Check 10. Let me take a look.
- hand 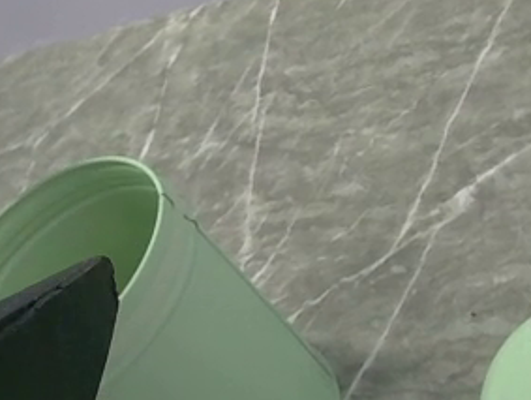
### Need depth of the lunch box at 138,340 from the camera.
0.262m

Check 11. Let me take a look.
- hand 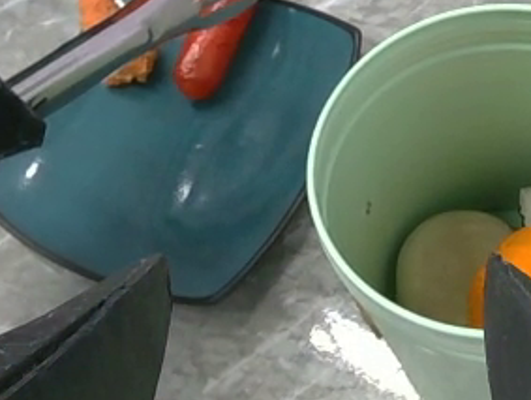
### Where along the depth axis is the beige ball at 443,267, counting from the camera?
0.298m

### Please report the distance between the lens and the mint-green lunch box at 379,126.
0.248m

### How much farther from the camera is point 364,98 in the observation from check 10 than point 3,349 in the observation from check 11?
0.406m

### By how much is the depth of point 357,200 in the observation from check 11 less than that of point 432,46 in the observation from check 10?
0.244m

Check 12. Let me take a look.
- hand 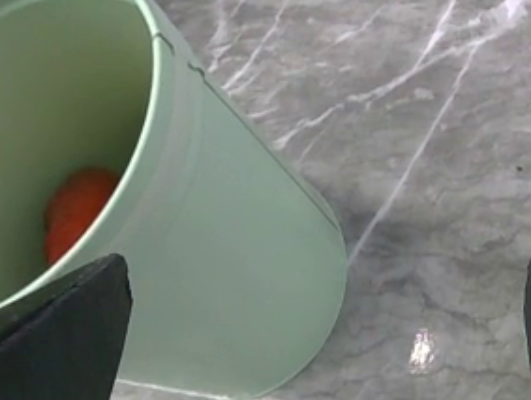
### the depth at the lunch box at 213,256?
0.203m

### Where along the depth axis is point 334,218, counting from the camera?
0.311m

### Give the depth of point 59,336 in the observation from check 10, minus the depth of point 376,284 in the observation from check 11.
-0.166m

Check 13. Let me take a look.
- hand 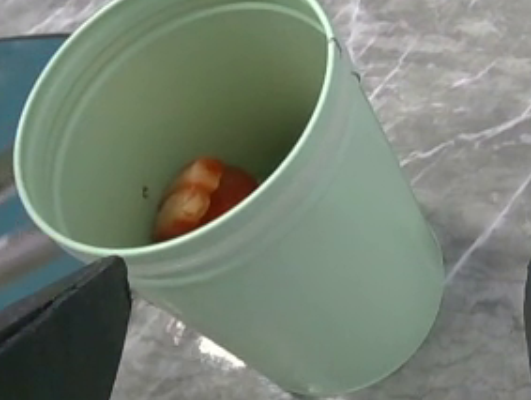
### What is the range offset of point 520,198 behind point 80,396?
0.200m

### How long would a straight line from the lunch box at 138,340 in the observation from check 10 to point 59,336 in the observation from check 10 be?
0.138m

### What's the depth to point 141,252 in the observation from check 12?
0.178m

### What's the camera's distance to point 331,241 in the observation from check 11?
0.214m

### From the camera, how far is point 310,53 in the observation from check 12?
0.345m

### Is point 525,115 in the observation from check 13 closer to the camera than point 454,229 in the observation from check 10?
yes

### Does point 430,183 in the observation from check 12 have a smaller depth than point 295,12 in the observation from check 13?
no

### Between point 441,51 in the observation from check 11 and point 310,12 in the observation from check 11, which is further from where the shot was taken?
point 310,12 in the observation from check 11

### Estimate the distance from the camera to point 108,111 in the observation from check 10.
0.668m

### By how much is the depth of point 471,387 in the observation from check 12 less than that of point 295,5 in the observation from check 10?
0.360m

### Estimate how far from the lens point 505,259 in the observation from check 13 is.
0.318m

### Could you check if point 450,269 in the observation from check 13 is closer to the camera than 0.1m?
no

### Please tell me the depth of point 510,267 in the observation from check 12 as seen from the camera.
0.277m

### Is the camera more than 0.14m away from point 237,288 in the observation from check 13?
yes

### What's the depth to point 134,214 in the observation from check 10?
0.337m

